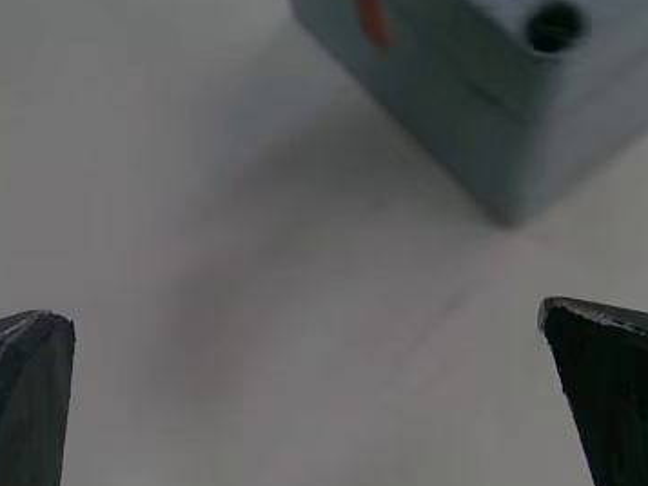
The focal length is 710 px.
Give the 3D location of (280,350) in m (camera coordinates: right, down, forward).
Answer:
(-0.009, 0.022, 0.143)

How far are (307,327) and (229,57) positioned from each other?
69mm

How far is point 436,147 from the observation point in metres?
0.149

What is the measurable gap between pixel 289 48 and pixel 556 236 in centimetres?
7.3

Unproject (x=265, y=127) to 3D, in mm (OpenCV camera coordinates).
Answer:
(-13, -26, 162)

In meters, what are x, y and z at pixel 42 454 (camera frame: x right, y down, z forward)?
(-0.032, 0.025, 0.078)

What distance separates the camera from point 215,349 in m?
0.145

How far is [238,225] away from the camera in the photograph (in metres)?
0.154

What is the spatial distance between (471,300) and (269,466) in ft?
0.166

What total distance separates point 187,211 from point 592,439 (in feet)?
0.319

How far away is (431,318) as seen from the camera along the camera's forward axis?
141 millimetres

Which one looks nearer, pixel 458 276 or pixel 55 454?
pixel 55 454

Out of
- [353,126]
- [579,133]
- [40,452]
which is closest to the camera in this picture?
[40,452]

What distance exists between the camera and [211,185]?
0.158m

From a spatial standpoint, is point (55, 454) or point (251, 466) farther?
point (251, 466)

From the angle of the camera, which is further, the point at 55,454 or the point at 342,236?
the point at 342,236

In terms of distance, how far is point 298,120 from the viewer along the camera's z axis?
0.161m

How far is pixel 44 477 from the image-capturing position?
0.258ft

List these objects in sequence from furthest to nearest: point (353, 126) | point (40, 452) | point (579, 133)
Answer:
point (353, 126) → point (579, 133) → point (40, 452)

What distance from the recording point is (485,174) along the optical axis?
13.7 cm

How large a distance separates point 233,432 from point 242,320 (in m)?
0.023

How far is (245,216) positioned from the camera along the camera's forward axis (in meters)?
0.155
